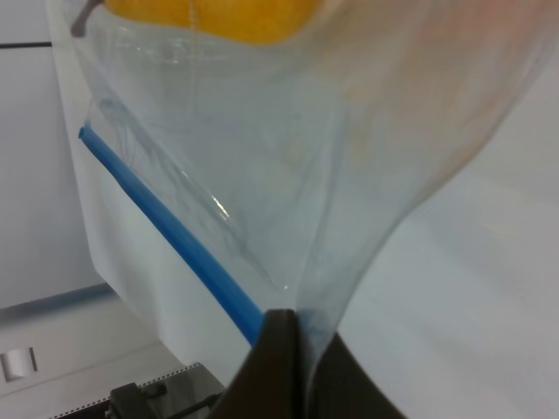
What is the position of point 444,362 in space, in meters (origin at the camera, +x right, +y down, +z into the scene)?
(0.058, 0.052, 0.185)

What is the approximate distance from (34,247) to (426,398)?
0.761 m

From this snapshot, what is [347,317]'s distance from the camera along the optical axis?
0.758ft

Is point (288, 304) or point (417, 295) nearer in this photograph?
point (417, 295)

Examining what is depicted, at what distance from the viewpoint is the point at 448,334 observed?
0.593ft

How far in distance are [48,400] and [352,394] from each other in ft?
4.625

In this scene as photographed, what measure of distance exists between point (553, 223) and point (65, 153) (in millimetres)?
784

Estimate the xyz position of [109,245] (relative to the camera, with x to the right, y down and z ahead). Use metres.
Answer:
(-0.214, 0.042, 0.671)

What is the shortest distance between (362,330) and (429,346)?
0.122 feet

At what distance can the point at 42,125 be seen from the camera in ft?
2.565

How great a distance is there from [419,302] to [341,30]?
0.352 feet

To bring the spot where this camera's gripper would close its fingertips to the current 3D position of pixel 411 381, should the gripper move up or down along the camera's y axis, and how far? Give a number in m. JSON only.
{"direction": "down", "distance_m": 0.033}

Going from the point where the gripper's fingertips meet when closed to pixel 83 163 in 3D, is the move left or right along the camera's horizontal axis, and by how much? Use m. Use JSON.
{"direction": "left", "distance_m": 0.273}

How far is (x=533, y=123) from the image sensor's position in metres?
0.139

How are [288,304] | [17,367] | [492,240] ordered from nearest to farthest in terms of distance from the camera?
[492,240] → [288,304] → [17,367]

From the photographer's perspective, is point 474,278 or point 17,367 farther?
point 17,367

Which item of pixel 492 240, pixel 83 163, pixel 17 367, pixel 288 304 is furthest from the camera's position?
pixel 17 367

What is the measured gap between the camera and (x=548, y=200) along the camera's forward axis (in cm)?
13.9

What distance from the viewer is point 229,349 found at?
0.368m

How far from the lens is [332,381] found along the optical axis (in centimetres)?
8.6

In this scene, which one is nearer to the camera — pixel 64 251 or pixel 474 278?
pixel 474 278

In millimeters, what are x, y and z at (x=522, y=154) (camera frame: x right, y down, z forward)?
(66, -16, 143)

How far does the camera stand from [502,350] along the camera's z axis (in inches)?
6.41

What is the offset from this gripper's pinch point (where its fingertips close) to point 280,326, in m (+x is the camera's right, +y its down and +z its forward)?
(-0.004, -0.008, -0.015)

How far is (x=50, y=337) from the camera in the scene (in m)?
1.256

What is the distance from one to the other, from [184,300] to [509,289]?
32.3 cm

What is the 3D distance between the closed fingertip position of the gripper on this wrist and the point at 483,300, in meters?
0.075
